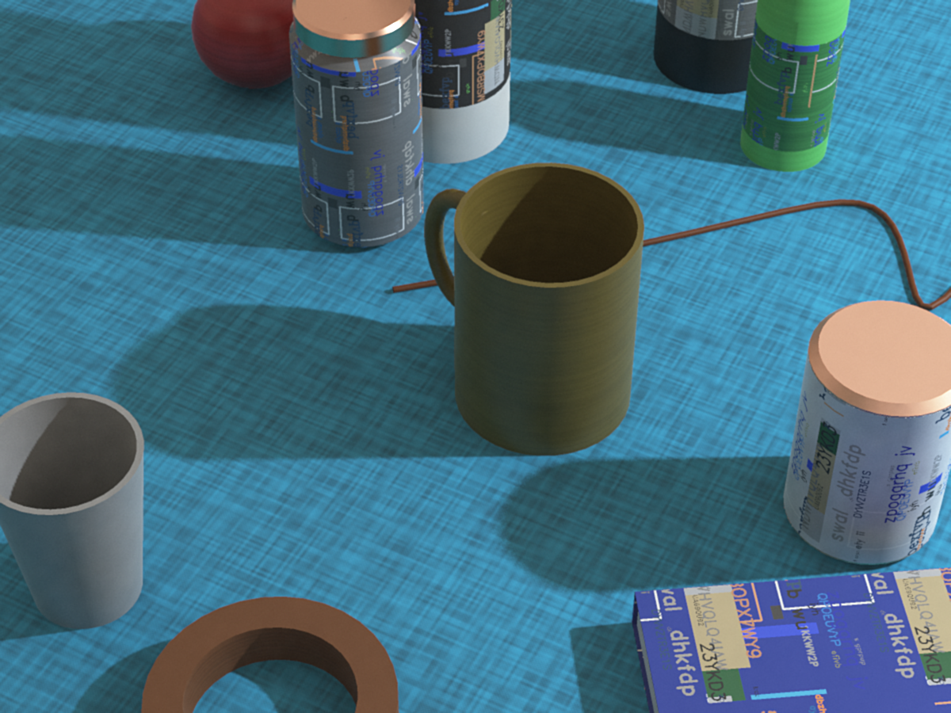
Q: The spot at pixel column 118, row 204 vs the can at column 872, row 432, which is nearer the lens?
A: can at column 872, row 432
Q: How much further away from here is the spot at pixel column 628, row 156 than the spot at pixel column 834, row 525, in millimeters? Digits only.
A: 235
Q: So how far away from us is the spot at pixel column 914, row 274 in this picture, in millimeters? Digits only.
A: 1109
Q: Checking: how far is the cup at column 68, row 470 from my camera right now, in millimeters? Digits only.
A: 936
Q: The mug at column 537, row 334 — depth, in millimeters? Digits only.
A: 953
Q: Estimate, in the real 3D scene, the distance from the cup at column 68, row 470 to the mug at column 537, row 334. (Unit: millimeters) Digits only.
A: 227
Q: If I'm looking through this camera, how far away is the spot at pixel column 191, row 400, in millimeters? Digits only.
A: 1039
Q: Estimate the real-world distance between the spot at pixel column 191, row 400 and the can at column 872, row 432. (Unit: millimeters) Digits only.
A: 352
